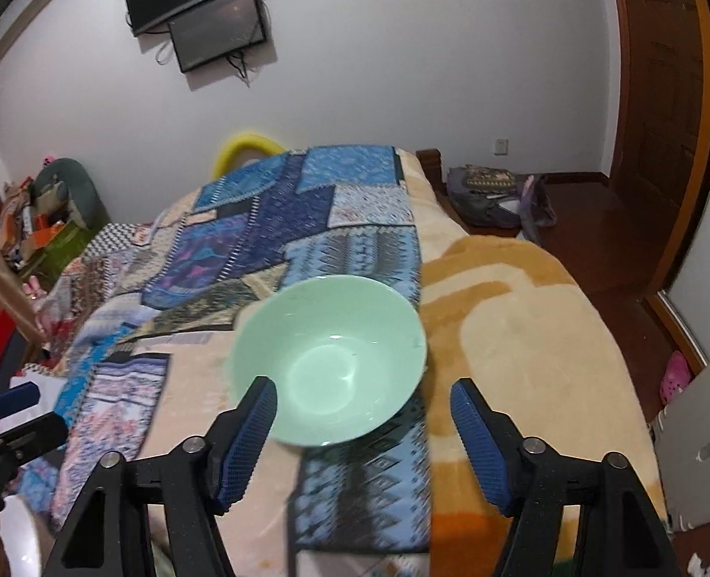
camera-to-point (219,135) distance ... 1.225 m
camera depth of point (506,420) ... 0.077 m
point (361,105) camera depth ... 1.233 m
farther of point (384,406) and point (500,267) ... Point (500,267)
viewer distance to point (458,326) ... 0.236 m
distance camera to point (350,471) ... 0.179 m
